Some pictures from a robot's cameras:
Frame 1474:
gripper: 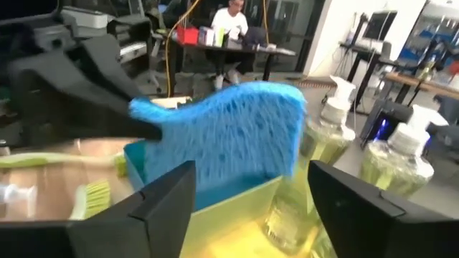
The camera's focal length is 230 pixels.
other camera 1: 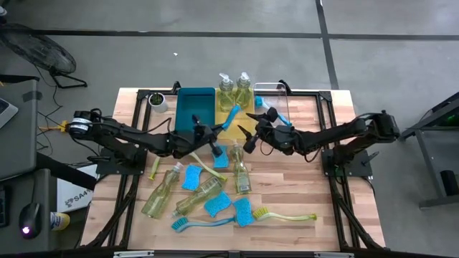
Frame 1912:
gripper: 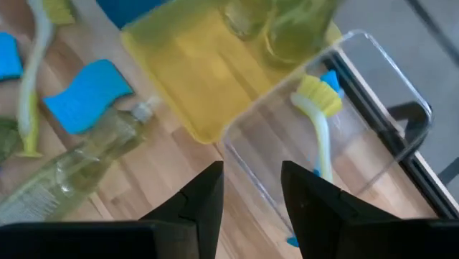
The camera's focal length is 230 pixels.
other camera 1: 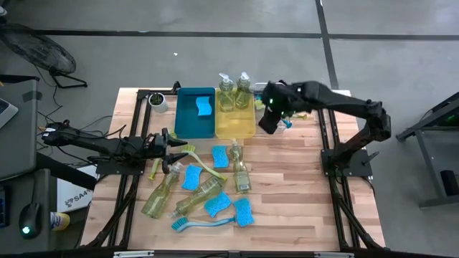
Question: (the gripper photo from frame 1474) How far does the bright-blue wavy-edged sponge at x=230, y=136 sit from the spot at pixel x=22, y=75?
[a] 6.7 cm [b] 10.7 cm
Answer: b

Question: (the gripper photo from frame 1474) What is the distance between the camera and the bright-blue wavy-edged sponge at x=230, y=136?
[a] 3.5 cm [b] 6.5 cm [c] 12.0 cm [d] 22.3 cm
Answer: c

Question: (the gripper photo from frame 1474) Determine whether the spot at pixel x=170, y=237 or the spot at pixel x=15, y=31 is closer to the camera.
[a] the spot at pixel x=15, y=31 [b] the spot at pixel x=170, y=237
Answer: b

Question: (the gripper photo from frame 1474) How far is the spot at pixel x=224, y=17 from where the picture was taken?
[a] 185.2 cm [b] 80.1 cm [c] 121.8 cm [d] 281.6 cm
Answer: d

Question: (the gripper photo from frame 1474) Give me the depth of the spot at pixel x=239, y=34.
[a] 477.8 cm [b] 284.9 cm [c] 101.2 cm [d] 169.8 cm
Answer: b

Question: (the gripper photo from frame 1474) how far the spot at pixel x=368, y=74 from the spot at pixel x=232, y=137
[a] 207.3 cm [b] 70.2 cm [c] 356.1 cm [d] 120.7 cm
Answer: c

